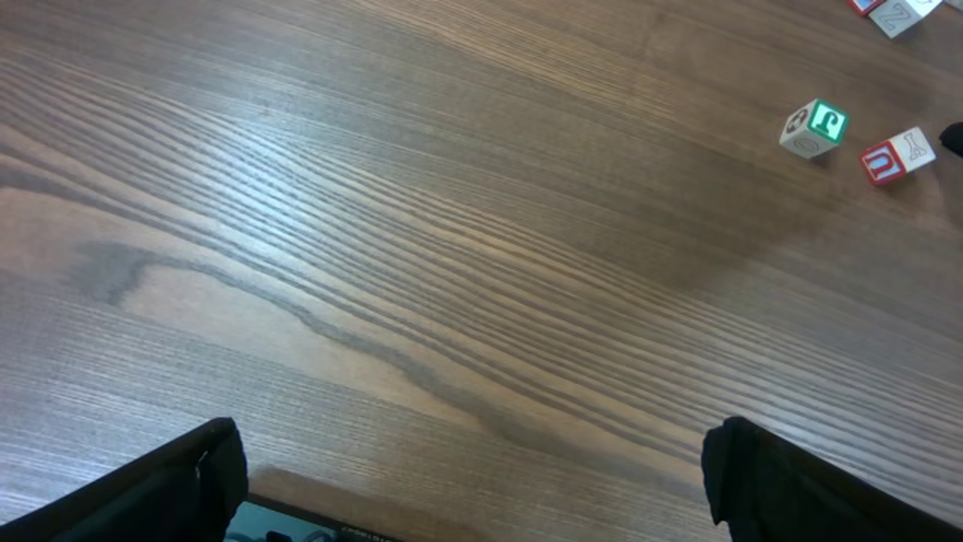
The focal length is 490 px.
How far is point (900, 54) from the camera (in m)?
0.43
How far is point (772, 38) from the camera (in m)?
0.42
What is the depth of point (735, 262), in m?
0.38
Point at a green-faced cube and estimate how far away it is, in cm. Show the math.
Location: (814, 128)
Opposite edges: (791, 117), (840, 142)
Apparent size = √((840 − 791)² + (142 − 117)²) = 55 px
Actual size ≈ 4.1 cm
Depth = focal length × actual size ÷ apparent size = 490 × 4.1 ÷ 55 = 36.5 cm
